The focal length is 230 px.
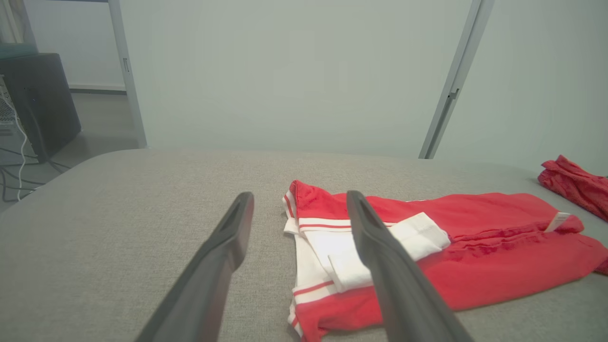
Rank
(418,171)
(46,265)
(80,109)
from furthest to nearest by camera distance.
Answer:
(80,109), (418,171), (46,265)

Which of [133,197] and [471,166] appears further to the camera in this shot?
[471,166]

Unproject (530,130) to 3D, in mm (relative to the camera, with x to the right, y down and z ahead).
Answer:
(877, -198, 860)

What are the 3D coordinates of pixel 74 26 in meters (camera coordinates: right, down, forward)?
(-2.071, -1.406, 1.961)

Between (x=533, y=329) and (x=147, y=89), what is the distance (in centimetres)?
90.6

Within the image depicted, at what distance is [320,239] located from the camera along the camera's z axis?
0.778ft

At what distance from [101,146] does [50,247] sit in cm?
148.4

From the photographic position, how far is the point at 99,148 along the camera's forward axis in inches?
51.76

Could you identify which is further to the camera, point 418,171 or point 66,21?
point 66,21

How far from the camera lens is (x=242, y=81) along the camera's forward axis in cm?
67.6

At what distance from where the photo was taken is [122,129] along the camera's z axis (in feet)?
5.20

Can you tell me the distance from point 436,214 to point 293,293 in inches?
8.43

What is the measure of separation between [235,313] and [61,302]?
14.1 centimetres

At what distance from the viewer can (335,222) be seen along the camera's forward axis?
259 mm

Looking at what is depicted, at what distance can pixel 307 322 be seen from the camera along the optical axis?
167mm

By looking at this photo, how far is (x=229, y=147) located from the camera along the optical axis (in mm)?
771

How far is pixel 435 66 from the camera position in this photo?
71.3 centimetres

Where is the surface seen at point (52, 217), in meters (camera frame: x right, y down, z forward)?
(-0.295, 0.042, 0.259)

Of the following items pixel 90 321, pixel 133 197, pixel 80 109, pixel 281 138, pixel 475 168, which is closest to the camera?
pixel 90 321

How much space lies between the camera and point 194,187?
0.33m

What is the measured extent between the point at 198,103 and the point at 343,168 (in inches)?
20.32

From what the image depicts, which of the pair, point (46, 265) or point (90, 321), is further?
point (46, 265)

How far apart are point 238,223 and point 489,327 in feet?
0.82
